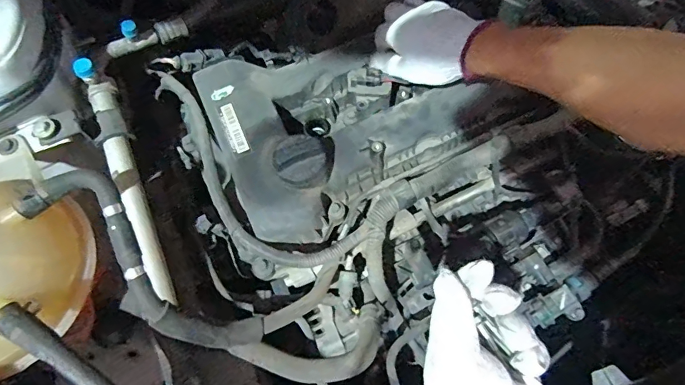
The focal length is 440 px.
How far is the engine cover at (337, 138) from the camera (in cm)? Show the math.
Edge pixels: (200, 101), (530, 101)
Physical span ≈ 39.2 cm
Apparent span = 530 - 200 = 330 px
Depth = focal length · physical span / apparent span = 440 · 39.2 / 330 = 52.3 cm
